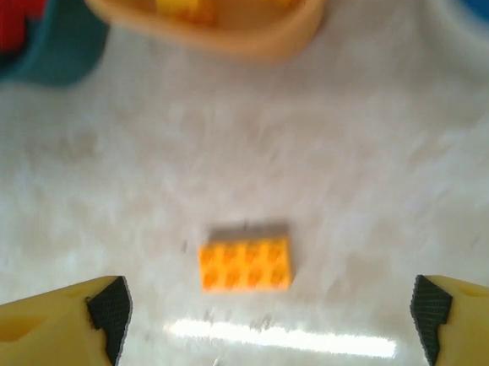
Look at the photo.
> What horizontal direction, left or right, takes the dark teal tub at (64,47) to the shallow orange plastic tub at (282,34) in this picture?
Right
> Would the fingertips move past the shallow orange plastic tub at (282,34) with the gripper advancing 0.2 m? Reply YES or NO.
YES
